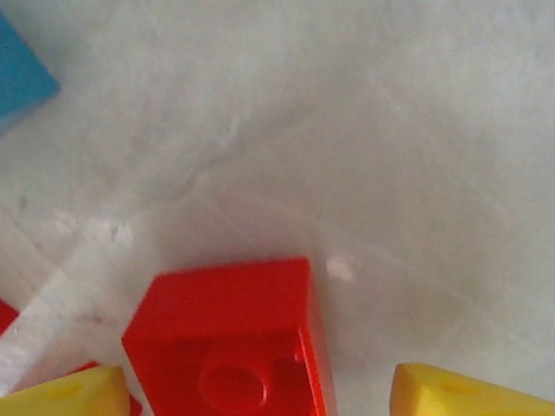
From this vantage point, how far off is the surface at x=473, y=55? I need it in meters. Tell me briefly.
I'd say 0.07 m.

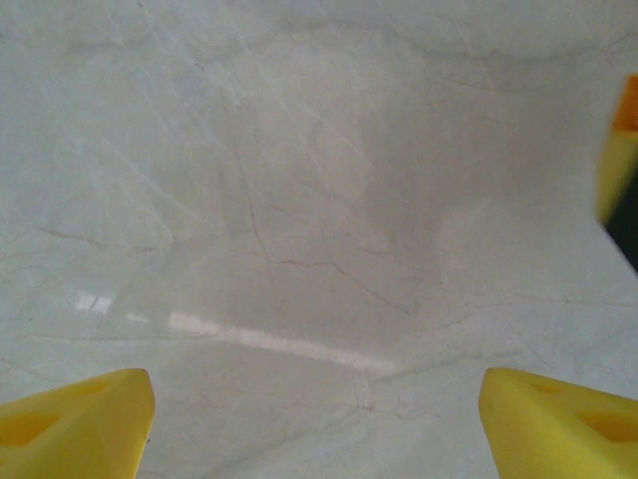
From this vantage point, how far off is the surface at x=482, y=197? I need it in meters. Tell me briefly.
I'd say 0.22 m.

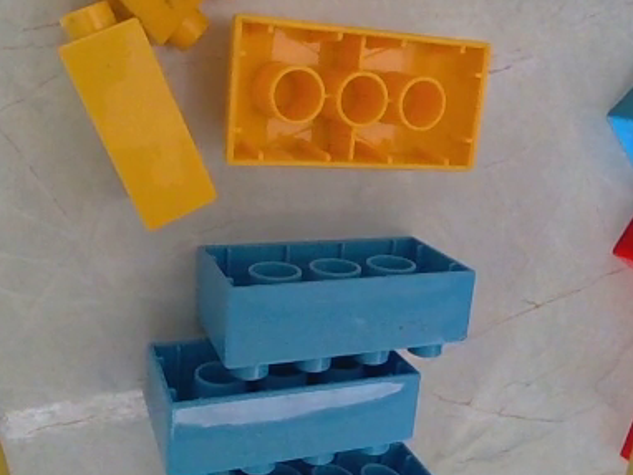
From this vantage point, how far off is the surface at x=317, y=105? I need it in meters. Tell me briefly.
I'd say 0.14 m.

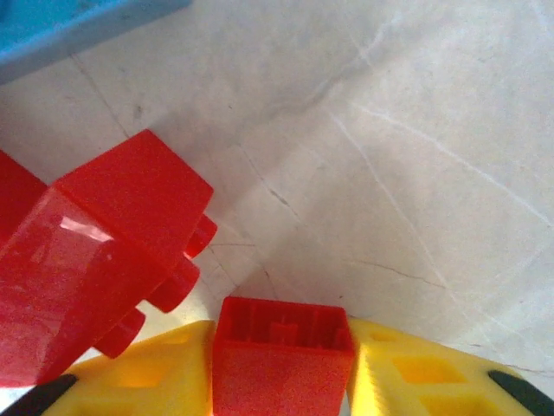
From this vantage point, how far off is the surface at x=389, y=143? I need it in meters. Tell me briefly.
I'd say 0.07 m.

